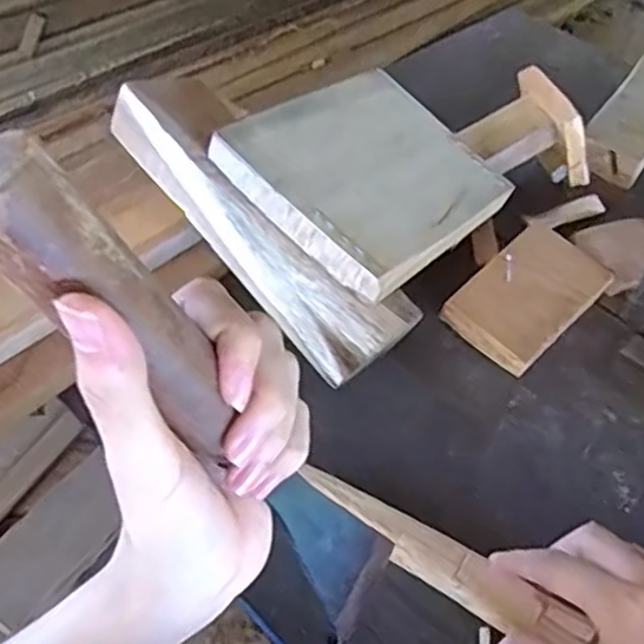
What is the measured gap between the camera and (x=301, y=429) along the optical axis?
261 millimetres

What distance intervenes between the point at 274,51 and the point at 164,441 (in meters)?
1.48

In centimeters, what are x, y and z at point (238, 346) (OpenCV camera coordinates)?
(-2.6, 0.8, 23.2)

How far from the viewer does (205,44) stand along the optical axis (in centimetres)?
148.9

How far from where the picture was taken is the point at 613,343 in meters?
0.50

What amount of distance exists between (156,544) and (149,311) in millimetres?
75

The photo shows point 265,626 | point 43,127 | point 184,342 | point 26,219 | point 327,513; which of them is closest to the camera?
point 26,219

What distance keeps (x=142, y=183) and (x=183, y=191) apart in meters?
0.06

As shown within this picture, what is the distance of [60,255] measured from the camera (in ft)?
0.61

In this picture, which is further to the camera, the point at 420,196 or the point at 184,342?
the point at 420,196

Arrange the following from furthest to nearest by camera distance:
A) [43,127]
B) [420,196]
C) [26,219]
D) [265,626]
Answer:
[43,127] > [420,196] > [265,626] > [26,219]

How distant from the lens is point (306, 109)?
499 millimetres

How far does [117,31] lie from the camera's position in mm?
1394

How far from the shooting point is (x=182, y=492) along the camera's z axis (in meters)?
0.22

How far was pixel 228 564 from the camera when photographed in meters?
0.25

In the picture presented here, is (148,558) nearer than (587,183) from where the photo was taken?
Yes

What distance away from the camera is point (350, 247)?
17.05 inches

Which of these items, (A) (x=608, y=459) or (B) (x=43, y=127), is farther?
(B) (x=43, y=127)

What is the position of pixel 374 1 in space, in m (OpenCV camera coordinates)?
(0.123, -0.750, 1.713)

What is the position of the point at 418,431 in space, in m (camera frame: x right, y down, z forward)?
(0.058, 0.066, 0.442)

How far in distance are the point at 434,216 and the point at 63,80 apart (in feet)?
3.47

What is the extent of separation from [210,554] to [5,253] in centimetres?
11.8

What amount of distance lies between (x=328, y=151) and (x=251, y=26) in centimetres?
118.1
